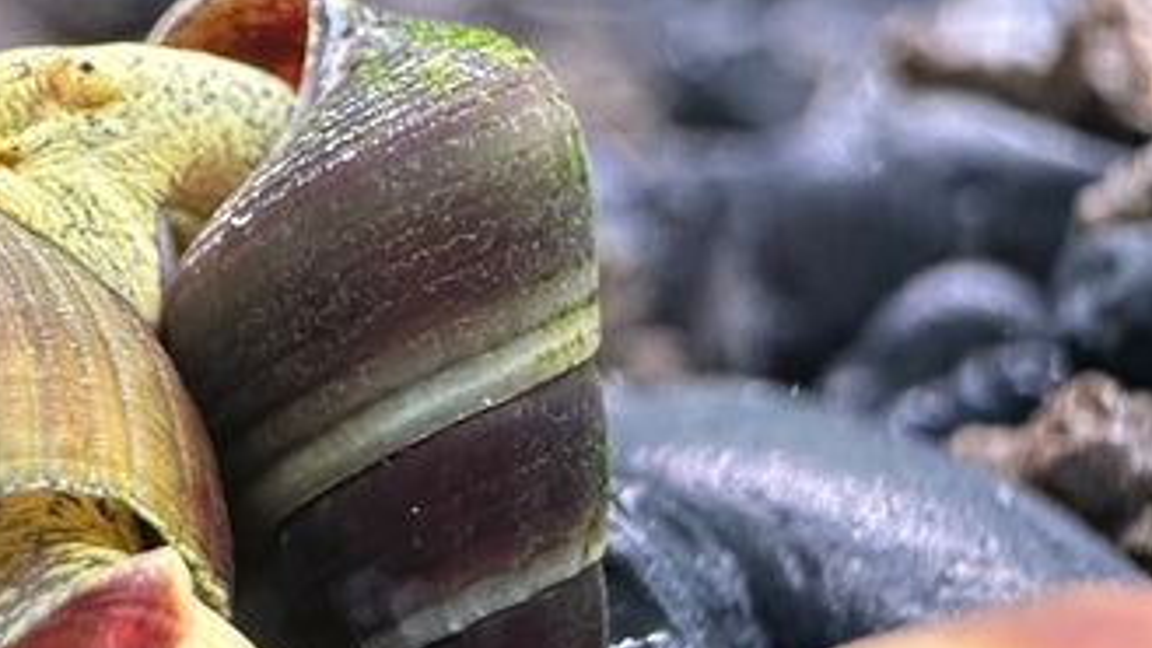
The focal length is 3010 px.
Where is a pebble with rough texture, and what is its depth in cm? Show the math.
Pixel: (842, 218)
Opposite edges: (642, 264), (1115, 148)
Size in pixels = sqrt((1115 - 642)**2 + (264 - 148)**2) = 487 px
True size ~ 2.2 cm
Depth = focal length * true size / size in pixels = 3010 * 2.2 / 487 = 13.6 cm
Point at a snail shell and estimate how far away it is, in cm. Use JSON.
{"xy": [407, 366], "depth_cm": 8.9}
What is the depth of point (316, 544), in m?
0.091
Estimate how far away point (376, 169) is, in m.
0.090
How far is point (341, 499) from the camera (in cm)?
9.0
